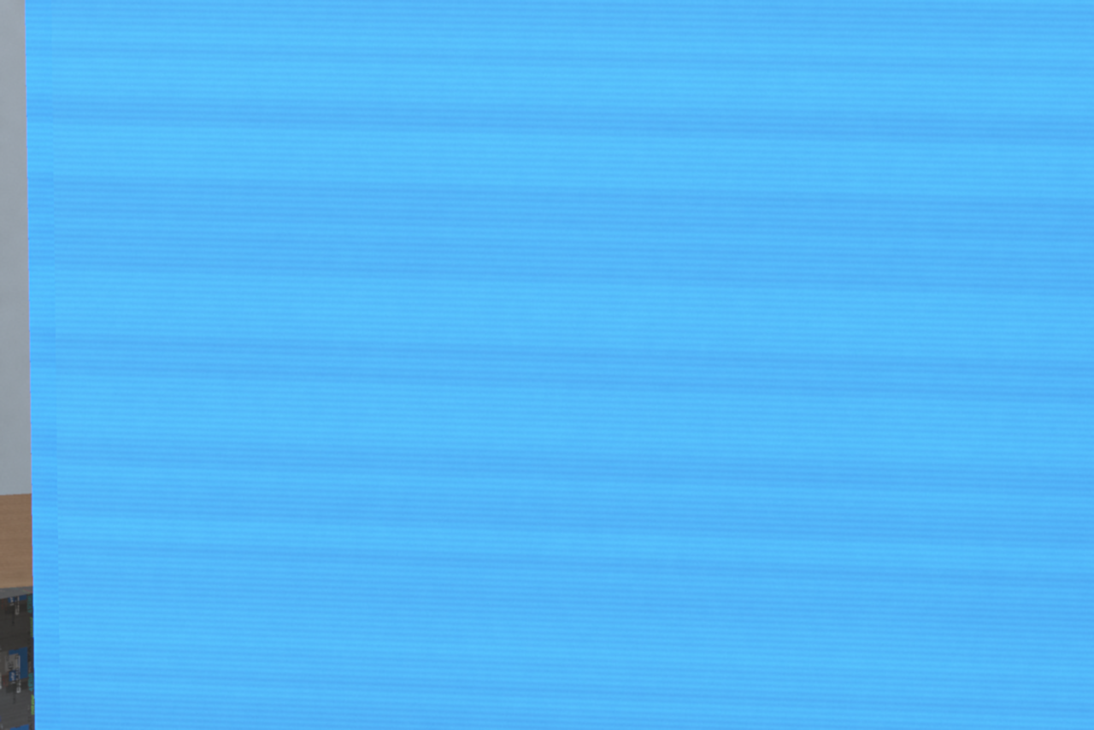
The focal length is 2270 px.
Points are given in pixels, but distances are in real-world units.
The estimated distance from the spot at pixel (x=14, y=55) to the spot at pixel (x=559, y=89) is 407.9 cm.
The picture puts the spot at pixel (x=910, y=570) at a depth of 20.3 cm.
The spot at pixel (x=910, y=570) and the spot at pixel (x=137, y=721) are 7.2 cm apart.
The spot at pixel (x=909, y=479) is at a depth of 20.2 cm.
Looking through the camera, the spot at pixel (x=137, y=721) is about 21.0 cm away.
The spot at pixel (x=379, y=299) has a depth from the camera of 20.3 cm.
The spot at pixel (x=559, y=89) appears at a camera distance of 19.9 cm.
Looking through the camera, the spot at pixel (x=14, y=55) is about 412.5 cm away.
